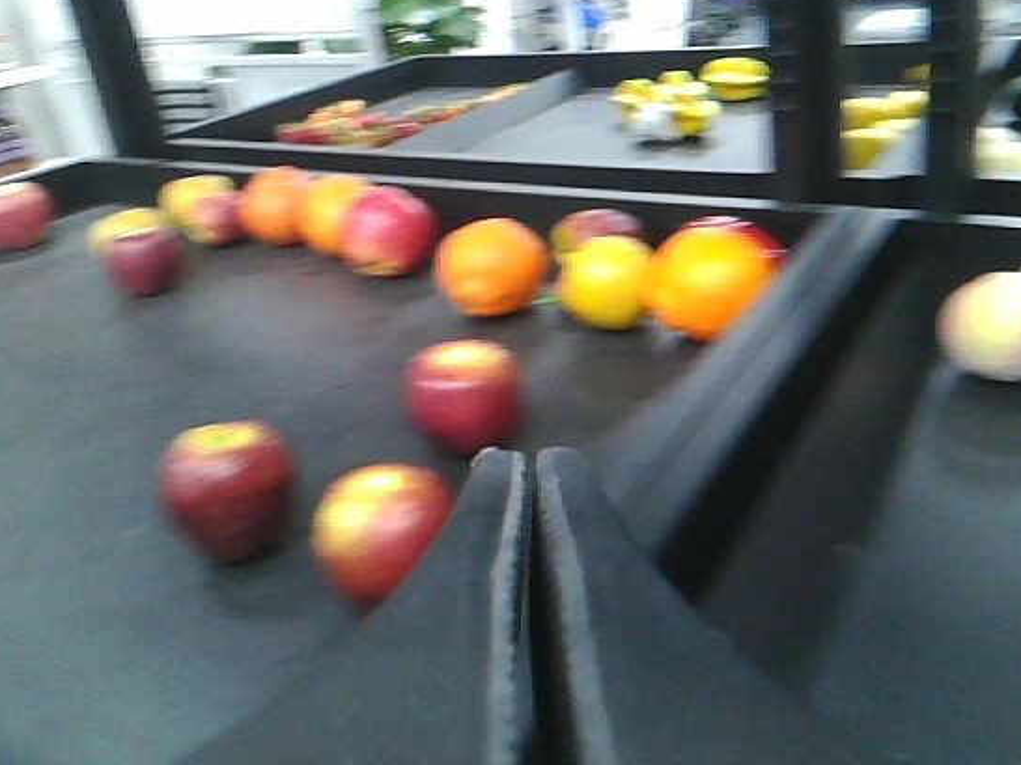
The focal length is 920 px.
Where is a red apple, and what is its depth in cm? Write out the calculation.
Position in the image: (226, 474)
Edge pixels: (221, 425), (236, 560)
Span in the image = √((236 − 221)² + (560 − 425)²) = 136 px
Physical span ≈ 8.2 cm
Depth = focal length × physical span ÷ span in the image = 920 × 8.2 ÷ 136 = 55.5 cm
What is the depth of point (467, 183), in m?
1.085
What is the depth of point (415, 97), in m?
2.012
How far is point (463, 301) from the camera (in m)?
0.864
